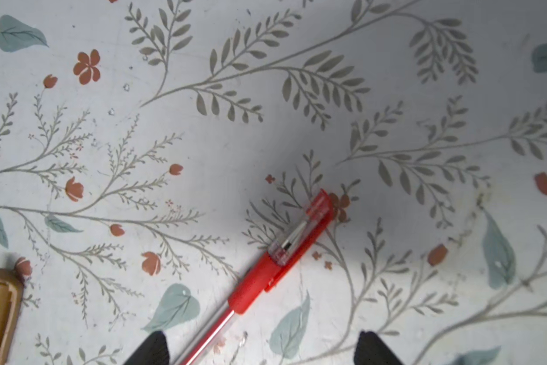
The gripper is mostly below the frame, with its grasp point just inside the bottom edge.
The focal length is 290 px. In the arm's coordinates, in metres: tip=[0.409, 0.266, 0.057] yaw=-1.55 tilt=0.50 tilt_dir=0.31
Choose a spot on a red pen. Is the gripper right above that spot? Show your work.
Red pen: pixel (289, 246)
Spot straight below the gripper: (282, 297)
Error right in the image ≈ 0.003 m
Error up in the image ≈ 0.024 m
Image right, in the arm's axes = (cos(yaw), sin(yaw)) = (cos(-1.55), sin(-1.55)) = (0.021, -1.000)
Image up, in the arm's axes = (-sin(yaw), cos(yaw)) = (1.000, 0.021)
Move = error right × image right + error up × image up = 0.003 × (0.021, -1.000) + 0.024 × (1.000, 0.021) = (0.024, -0.002) m
Target = tip + move = (0.409, 0.266) + (0.024, -0.002) = (0.433, 0.264) m
Length of the move = √(0.024² + (-0.002)²) = 0.024 m
Lined up (within 0.02 m)? 0.024 ≥ 0.02, so no
